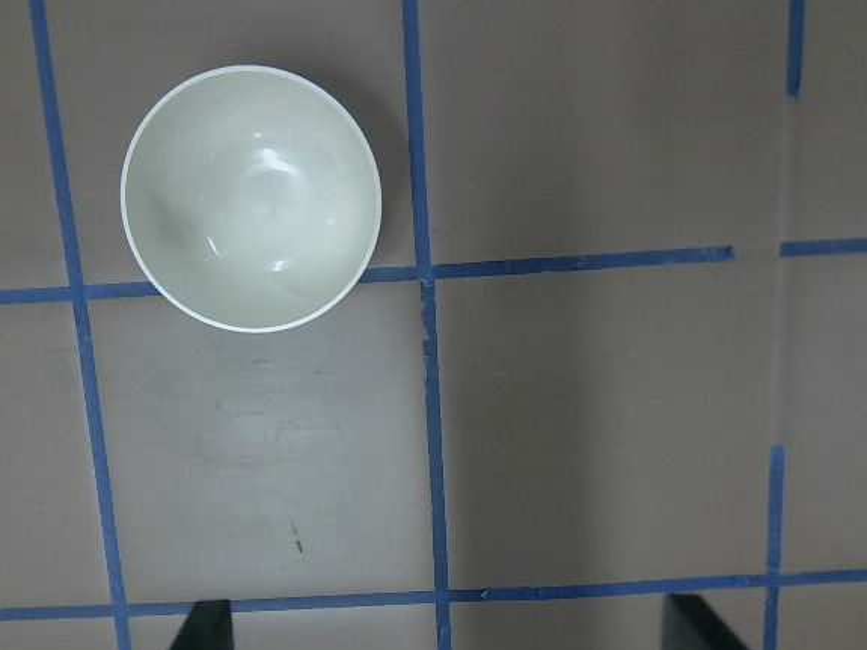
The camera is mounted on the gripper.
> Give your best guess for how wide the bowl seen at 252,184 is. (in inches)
Around 5.9 in, I'd say.
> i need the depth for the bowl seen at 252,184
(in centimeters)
Roughly 46.4 cm.
